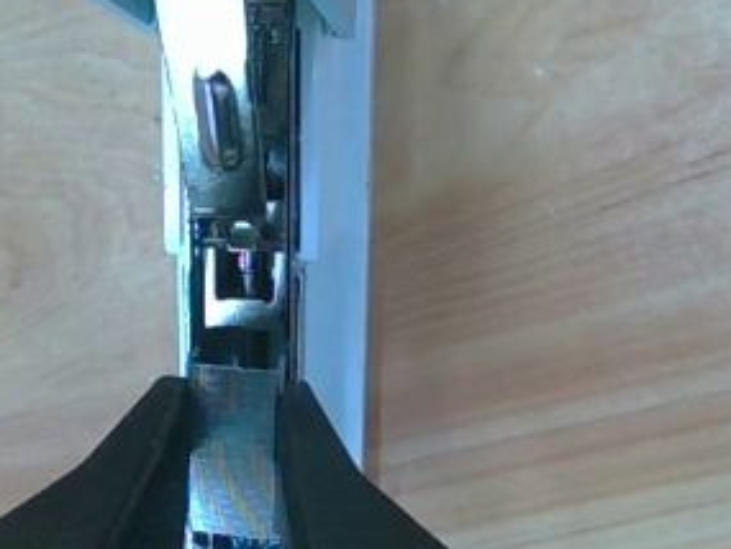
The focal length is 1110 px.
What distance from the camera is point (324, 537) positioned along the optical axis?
3.59 inches

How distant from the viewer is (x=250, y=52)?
0.401 ft

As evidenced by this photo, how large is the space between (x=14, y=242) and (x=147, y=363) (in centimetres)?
3.0

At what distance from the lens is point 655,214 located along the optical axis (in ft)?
0.550

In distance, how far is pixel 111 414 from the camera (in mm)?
189

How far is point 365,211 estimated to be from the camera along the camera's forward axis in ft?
0.549

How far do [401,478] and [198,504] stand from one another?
0.172 feet

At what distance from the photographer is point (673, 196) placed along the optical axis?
16.7 cm

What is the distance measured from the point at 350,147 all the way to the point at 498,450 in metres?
0.057

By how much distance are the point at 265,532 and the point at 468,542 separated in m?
0.055

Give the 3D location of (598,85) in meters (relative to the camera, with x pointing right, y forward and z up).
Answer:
(0.034, 0.163, 0.027)

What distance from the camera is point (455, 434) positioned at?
0.597 ft

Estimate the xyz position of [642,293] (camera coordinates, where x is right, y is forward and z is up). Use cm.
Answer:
(4.2, 17.1, -0.3)

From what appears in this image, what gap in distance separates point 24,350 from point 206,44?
0.088 meters

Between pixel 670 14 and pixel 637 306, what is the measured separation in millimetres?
44

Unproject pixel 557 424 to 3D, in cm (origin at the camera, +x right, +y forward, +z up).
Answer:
(3.0, 17.9, -2.4)

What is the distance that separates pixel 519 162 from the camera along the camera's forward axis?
168 millimetres

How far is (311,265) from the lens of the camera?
0.478 ft
